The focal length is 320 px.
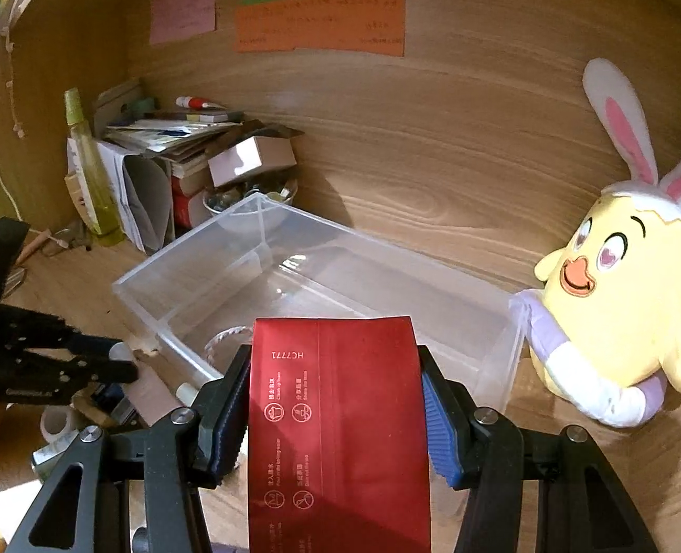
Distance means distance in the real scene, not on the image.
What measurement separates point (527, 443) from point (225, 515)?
0.182m

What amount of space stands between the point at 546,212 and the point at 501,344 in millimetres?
147

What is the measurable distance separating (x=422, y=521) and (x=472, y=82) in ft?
1.013

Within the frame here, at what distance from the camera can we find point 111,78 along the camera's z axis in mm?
362

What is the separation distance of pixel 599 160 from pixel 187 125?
41.0cm

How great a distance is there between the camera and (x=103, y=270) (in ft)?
1.053

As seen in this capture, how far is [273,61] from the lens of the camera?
302 mm

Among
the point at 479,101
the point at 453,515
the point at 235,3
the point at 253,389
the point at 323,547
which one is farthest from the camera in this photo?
the point at 235,3

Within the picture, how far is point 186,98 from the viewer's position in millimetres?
366

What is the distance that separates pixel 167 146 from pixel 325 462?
31.2cm

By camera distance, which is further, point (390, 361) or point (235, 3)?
point (235, 3)

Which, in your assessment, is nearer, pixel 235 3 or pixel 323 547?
pixel 323 547

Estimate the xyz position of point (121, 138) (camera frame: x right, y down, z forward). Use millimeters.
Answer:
(-262, -166, 298)

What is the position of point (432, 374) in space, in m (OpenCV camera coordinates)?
(0.029, 0.031, 0.096)

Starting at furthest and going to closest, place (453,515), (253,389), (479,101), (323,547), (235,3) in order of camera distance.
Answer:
(235,3) → (479,101) → (453,515) → (253,389) → (323,547)

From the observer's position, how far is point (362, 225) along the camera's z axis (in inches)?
15.05

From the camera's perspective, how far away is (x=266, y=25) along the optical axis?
0.899ft

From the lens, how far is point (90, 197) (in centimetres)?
30.9

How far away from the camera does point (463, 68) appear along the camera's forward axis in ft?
0.757

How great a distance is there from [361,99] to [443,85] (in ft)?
0.279

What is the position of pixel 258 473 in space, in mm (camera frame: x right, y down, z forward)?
(-22, 54, 75)

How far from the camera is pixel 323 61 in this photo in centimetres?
28.2

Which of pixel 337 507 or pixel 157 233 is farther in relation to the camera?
pixel 157 233
